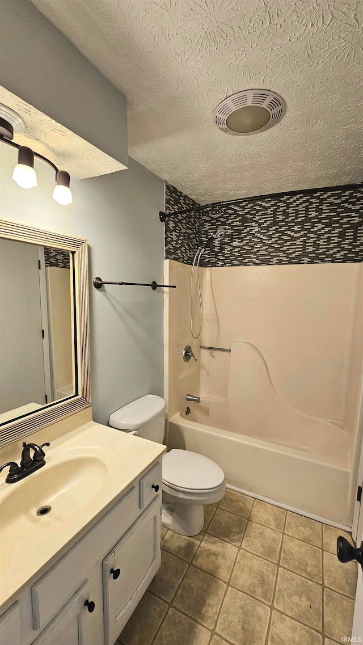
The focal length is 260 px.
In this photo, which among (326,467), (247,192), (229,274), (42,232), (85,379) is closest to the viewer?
(42,232)

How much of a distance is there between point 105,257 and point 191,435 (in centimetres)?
154

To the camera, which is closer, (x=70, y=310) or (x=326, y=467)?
(x=70, y=310)

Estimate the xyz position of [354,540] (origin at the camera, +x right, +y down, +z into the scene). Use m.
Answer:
(1.08, 1.36, 1.64)

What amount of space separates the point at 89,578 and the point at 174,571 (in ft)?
2.71

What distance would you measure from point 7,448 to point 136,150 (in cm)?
168

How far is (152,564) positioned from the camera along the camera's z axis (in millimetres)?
1276

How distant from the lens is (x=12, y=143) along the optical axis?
906mm

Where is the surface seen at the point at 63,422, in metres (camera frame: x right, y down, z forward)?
(-0.59, 0.50, 1.32)

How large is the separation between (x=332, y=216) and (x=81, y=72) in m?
2.01

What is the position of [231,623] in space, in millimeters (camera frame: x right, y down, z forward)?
(234, 1402, 1228)

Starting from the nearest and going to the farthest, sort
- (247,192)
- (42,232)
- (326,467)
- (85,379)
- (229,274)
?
(42,232), (85,379), (326,467), (247,192), (229,274)

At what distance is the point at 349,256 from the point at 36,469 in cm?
252

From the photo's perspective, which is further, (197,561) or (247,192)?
(247,192)

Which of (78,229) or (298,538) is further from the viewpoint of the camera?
(298,538)

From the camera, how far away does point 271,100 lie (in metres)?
1.13

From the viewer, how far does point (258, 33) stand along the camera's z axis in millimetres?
843

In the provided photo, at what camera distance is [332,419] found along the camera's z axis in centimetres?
228

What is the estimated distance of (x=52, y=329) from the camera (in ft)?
4.25

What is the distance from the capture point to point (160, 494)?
4.24ft

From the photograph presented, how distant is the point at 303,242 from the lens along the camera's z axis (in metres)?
2.29

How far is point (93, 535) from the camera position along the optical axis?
883 mm

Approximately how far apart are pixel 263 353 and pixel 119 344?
4.68 feet
